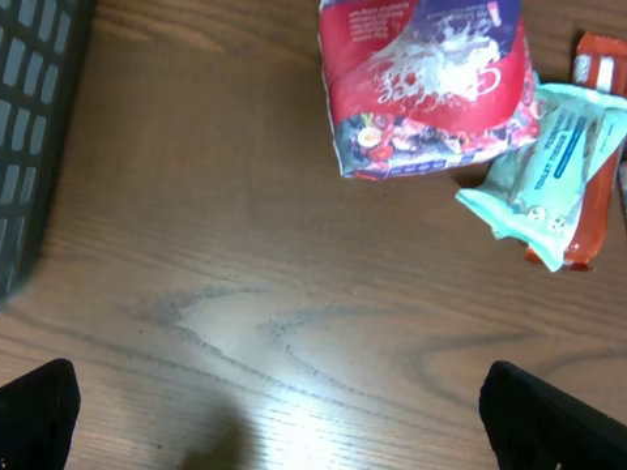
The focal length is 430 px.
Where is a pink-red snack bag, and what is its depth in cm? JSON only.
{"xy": [427, 72], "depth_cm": 26.7}
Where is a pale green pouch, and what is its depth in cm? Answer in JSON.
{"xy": [527, 200], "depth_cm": 28.5}
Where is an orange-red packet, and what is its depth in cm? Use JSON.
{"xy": [608, 65], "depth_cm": 30.4}
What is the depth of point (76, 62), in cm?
32.6
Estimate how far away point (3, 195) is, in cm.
26.9
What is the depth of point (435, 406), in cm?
34.1
